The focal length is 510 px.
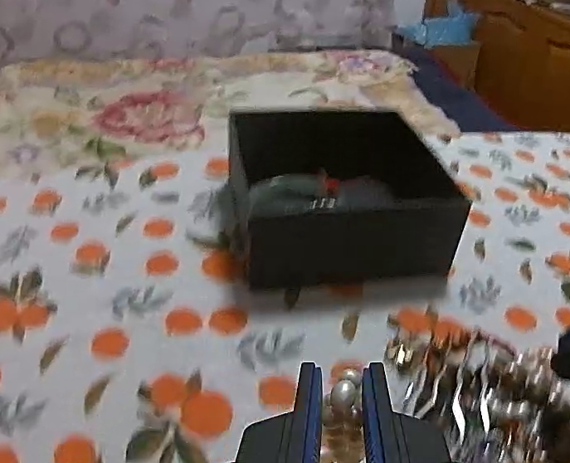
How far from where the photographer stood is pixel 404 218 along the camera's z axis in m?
0.279

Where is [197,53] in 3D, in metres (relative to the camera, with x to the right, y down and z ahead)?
(-0.390, -0.770, 2.109)

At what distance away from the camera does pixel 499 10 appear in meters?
1.781

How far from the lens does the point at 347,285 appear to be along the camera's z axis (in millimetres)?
303

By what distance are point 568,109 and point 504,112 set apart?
0.344 metres

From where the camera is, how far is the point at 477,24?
1917 mm

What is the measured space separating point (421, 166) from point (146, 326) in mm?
205

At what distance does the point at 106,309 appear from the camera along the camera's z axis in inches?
10.83

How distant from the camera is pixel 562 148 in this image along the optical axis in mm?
496

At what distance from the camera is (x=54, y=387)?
0.230m

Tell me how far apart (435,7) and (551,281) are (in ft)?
7.287

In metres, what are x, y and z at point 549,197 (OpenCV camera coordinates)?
(0.232, -0.032, 0.407)

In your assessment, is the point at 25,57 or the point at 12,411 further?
the point at 25,57

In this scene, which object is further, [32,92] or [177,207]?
[32,92]

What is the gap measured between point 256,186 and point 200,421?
7.29 inches

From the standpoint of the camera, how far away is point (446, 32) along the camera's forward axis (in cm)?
188.5

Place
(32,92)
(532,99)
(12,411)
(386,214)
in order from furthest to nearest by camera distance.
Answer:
(532,99) > (32,92) > (386,214) > (12,411)
